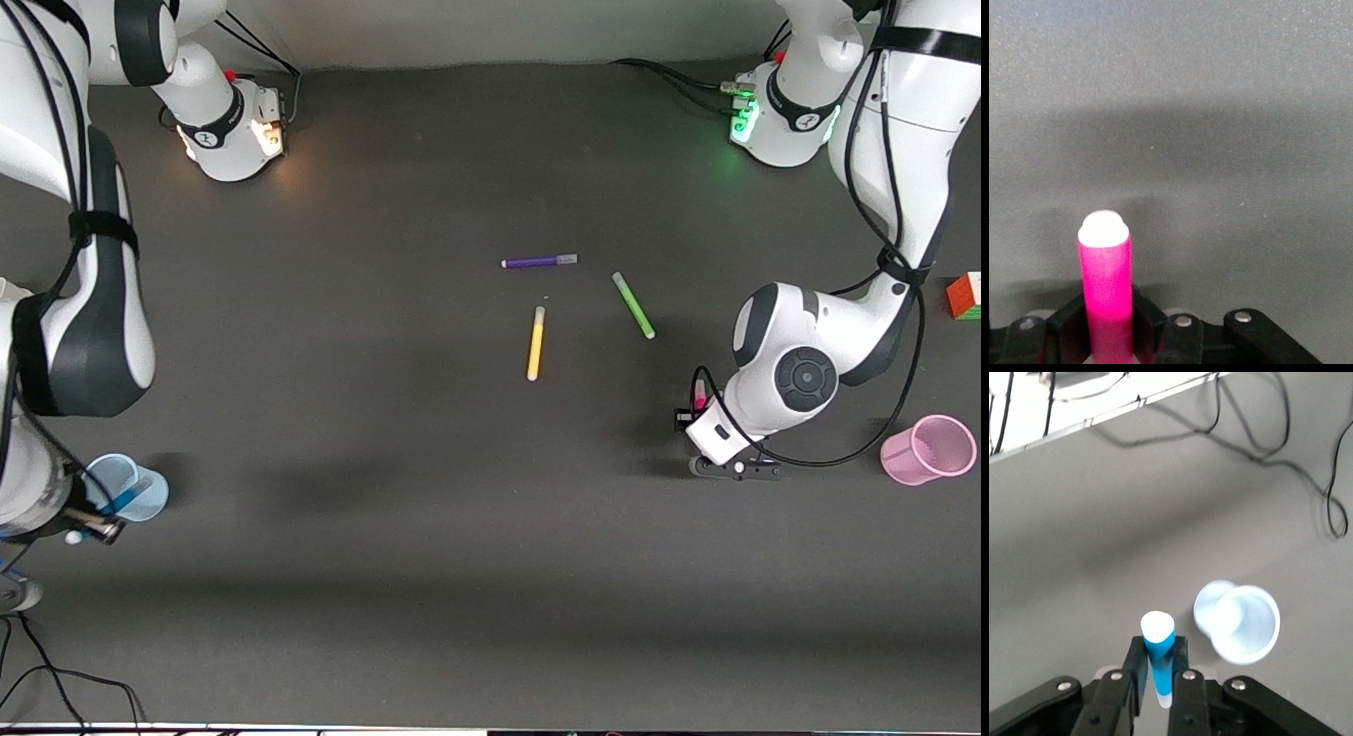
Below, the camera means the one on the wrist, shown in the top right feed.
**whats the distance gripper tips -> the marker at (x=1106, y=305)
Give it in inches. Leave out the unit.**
2.2

